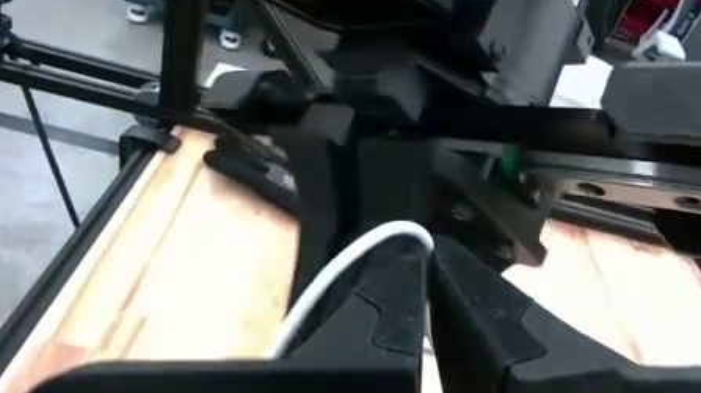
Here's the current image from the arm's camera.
- In this picture, how far from the camera is the spot at pixel <223, 14>? Tell me briefly.
- Close to 238.1cm.
- Looking at this photo, what's the depth of the spot at pixel <273, 176>? Tell me briefly.
- I'd estimate 55.9cm.
- how far between the spot at pixel <273, 176> and the spot at pixel <309, 270>
Tell me briefly.
- Straight line: 42.9cm.
- Is the spot at pixel <284, 287> in front of the spot at pixel <309, 270>, as seen from the camera?
- Nope.
- Work out how much farther the spot at pixel <36, 268> lies from the camera than the spot at pixel <458, 218> does. Tell me briefly.
- 118.0cm.
- Distance from the spot at pixel <36, 268> to the spot at pixel <284, 287>? Tell me briefly.
- I get 110.0cm.
